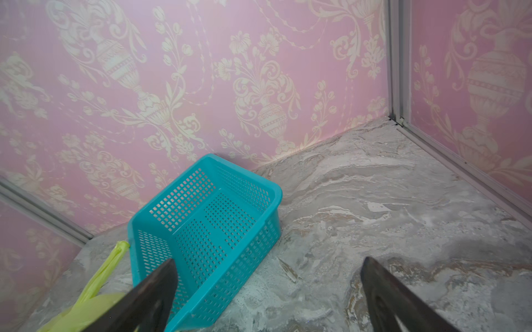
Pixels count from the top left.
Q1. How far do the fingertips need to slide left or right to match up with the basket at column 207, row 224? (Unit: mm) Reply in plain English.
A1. The left/right gap between the gripper fingers and the basket at column 207, row 224 measures 153 mm left.

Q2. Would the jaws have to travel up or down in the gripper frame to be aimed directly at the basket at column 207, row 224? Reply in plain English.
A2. In the gripper's frame, the vertical direction toward the basket at column 207, row 224 is down.

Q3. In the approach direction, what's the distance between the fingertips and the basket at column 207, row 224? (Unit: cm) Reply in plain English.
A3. To be level with the basket at column 207, row 224, the gripper must still advance 31 cm.

